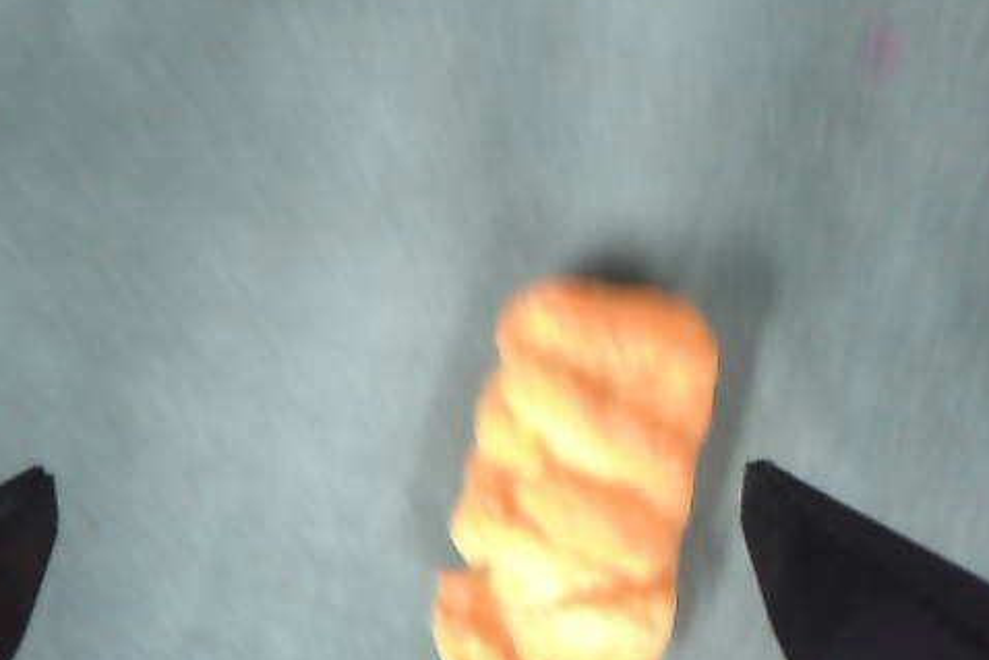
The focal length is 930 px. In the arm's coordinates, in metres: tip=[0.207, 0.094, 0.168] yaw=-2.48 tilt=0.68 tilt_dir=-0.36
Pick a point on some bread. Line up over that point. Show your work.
Bread: pixel (578, 501)
Where the gripper would land: (583, 476)
Gap right in the image: about -0.001 m
Gap up in the image: about -0.006 m
Image right, in the arm's axes = (cos(yaw), sin(yaw)) = (cos(-2.48), sin(-2.48)) = (-0.789, -0.614)
Image up, in the arm's axes = (-sin(yaw), cos(yaw)) = (0.614, -0.789)
Move = gap right * image right + gap up * image up = -0.001 * (-0.789, -0.614) + (-0.006) * (0.614, -0.789) = (-0.003, 0.005) m
New position = tip + move = (0.207, 0.094) + (-0.003, 0.005) = (0.204, 0.099) m
Distance to move = sqrt((-0.003)^2 + 0.005^2) = 0.006 m
Lined up already (within 0.02 m)? 0.006 < 0.02, so yes
